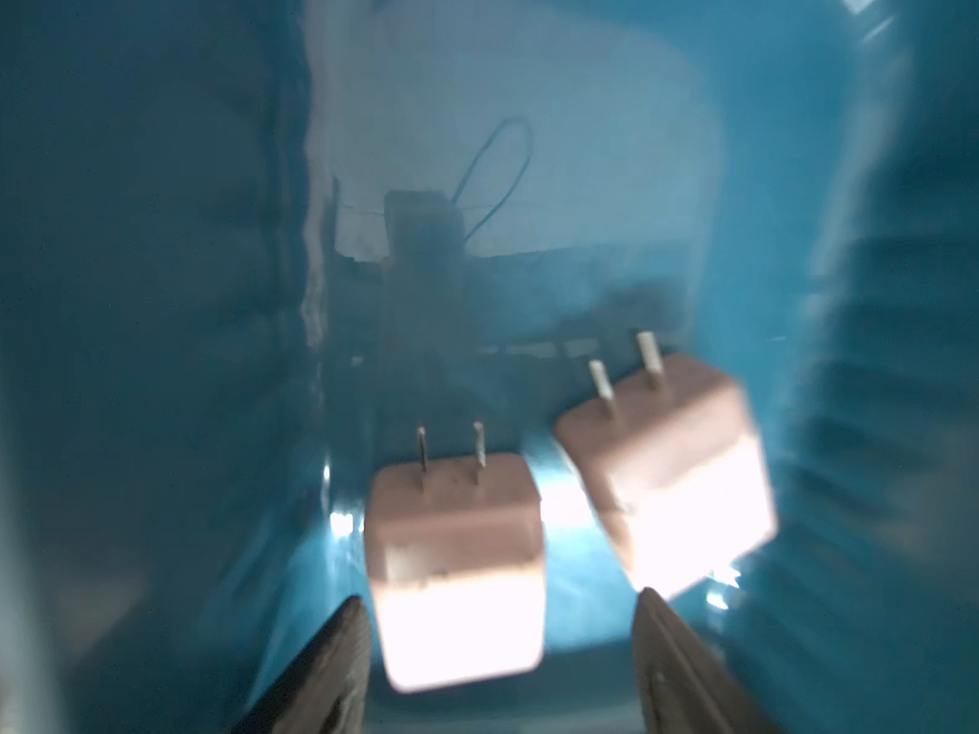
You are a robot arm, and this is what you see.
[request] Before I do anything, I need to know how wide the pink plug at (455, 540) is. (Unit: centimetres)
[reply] Approximately 4 cm
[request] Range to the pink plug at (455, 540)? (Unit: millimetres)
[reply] Approximately 92 mm
